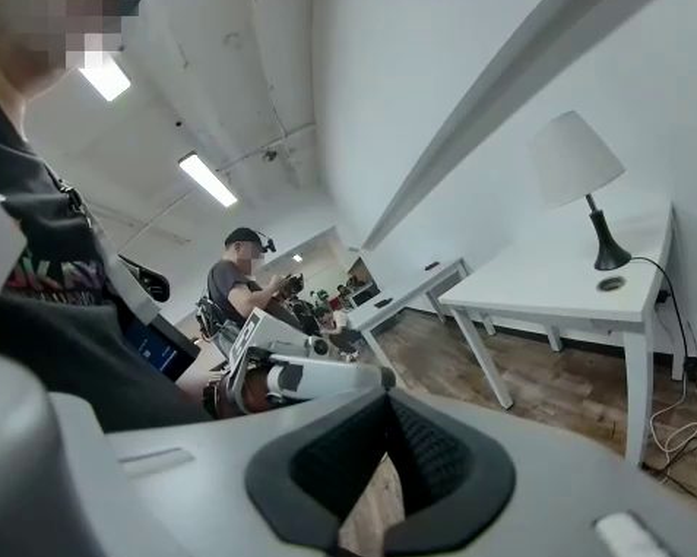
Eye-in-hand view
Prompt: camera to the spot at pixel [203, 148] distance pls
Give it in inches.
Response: 88.6 inches

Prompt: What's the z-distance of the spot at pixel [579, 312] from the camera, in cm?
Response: 29.3 centimeters

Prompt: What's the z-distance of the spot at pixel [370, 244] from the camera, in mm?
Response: 3699 millimeters

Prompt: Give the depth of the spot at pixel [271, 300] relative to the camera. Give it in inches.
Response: 47.6 inches

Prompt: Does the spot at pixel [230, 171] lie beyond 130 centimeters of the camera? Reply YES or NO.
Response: YES

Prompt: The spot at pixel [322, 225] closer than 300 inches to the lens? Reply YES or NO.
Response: YES

